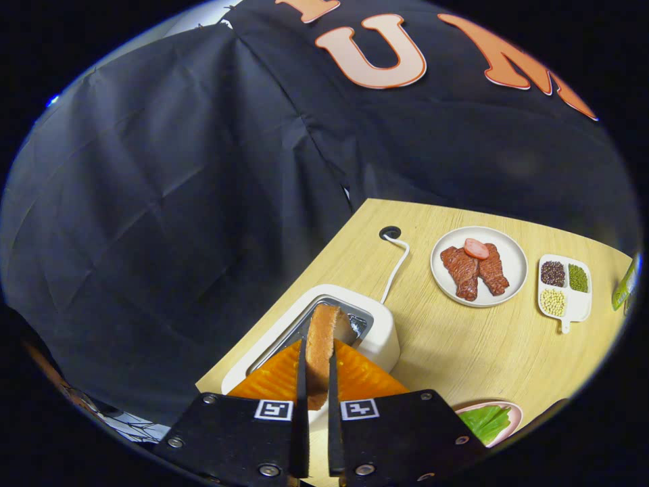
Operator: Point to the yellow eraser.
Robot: not in frame
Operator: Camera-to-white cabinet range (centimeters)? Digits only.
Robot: white cabinet not visible
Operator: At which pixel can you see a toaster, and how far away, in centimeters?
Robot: (x=380, y=338), 18.3 cm
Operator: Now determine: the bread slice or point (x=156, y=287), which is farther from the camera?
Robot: point (x=156, y=287)
